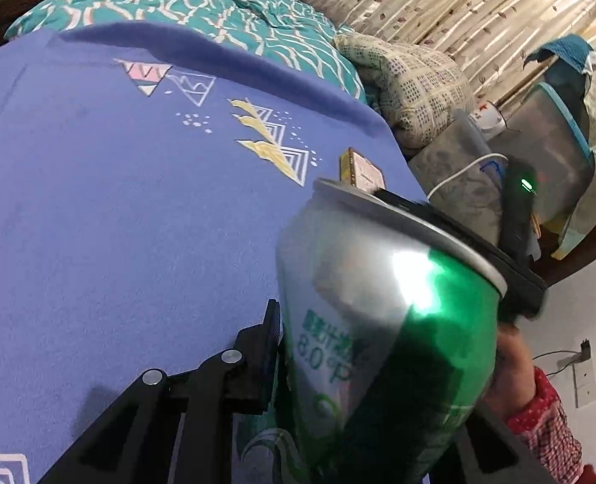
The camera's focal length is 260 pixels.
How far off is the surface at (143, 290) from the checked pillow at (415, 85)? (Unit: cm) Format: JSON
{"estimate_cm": 73.7}
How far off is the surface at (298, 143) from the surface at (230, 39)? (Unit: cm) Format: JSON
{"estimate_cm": 25.5}
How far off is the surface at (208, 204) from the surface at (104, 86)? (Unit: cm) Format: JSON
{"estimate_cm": 17.5}
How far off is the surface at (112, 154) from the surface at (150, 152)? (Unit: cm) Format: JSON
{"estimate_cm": 3.0}
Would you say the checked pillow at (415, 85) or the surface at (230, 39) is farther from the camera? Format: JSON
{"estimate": "checked pillow at (415, 85)"}
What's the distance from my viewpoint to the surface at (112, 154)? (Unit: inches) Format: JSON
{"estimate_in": 5.6}
